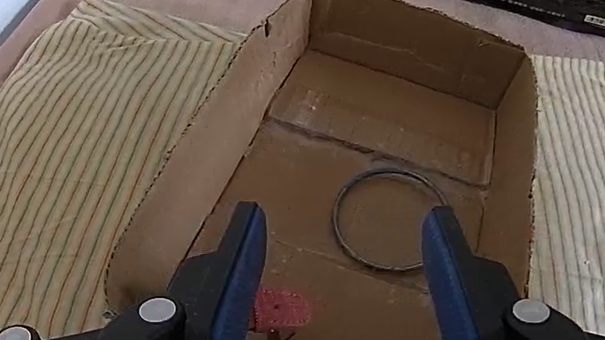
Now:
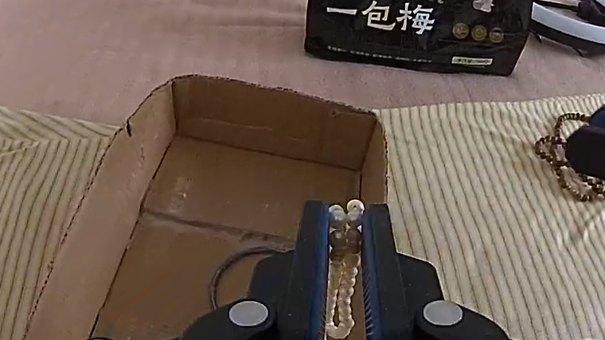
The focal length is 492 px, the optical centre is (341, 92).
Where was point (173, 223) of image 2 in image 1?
[300, 135]
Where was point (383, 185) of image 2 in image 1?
[529, 120]
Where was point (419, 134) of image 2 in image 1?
[552, 84]
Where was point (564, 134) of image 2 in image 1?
out of view
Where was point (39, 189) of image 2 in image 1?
[151, 86]
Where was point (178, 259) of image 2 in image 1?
[302, 172]
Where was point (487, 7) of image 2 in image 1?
out of view
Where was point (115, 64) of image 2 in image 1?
out of view
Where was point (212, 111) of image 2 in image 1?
[353, 25]
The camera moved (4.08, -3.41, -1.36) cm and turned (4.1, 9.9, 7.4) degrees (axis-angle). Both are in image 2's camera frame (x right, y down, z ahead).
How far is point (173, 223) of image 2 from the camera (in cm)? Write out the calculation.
Match in image 1: (300, 135)
Lens distortion: too large to triangulate
Estimated depth ≈ 31.9 cm
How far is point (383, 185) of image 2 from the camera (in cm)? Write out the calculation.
Match in image 1: (529, 120)
Lens distortion: too large to triangulate
Estimated depth ≈ 30.5 cm
